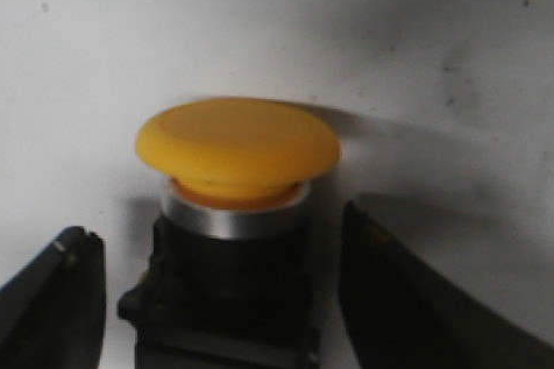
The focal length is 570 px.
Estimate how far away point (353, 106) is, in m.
0.123
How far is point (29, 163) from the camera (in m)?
0.144
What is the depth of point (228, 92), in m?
0.128
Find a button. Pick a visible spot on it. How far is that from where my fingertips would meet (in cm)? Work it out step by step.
Where the fingertips would meet: at (221, 267), depth ~ 11.7 cm
Button: at (232, 151), depth ~ 9.4 cm
Ahead = object depth - fingertip depth = 9.4 - 11.7 = -2.3 cm
Right of the fingertips ~ 0.1 cm
Down from the fingertips ~ -2.5 cm
Straight-line distance = sqrt(ahead**2 + right**2 + down**2) = sqrt((-2.3)**2 + 0.1**2 + (-2.5)**2) = 3.4 cm
